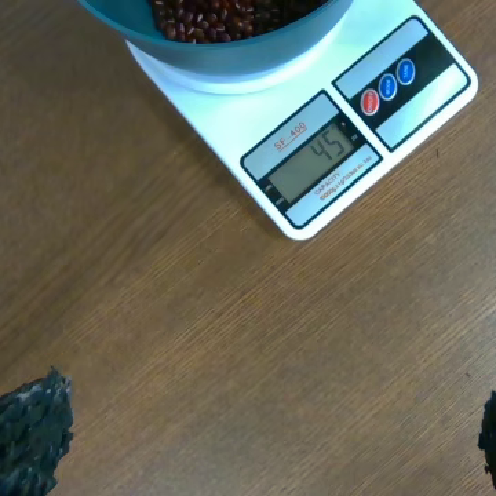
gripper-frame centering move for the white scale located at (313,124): right by 0.018m and up by 0.021m
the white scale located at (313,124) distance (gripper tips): 0.205m
